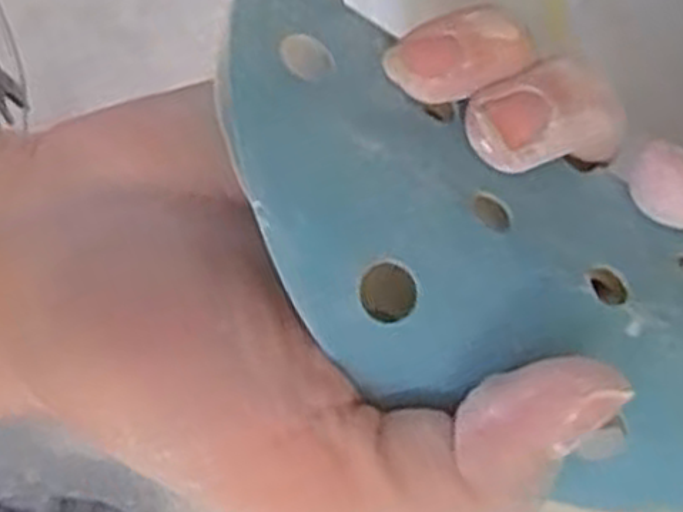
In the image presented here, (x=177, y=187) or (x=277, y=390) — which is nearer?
(x=277, y=390)

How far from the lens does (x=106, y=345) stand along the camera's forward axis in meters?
0.17

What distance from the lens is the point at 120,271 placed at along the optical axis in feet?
0.59

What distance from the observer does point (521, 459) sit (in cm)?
16.2

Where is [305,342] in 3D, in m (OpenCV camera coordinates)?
(-0.006, 0.014, 0.175)

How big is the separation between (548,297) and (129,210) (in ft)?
0.25

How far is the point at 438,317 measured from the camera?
0.18 meters

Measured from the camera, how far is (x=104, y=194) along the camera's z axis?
193mm

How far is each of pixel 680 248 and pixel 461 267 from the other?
0.176 ft

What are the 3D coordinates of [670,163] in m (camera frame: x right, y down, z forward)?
(0.063, -0.018, 0.199)

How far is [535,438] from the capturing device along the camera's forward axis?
0.16 meters

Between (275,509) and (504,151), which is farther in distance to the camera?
(504,151)

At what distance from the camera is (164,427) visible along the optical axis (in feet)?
0.55

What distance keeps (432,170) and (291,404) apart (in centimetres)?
5.1

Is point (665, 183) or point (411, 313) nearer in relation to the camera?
point (411, 313)

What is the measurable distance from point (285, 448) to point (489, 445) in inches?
1.25

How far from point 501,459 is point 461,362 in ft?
0.07

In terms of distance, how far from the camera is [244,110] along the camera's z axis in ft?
0.58

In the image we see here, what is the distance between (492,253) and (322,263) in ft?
0.11

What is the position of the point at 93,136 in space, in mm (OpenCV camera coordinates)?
(-48, -23, 202)

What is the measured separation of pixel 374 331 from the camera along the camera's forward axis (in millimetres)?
177
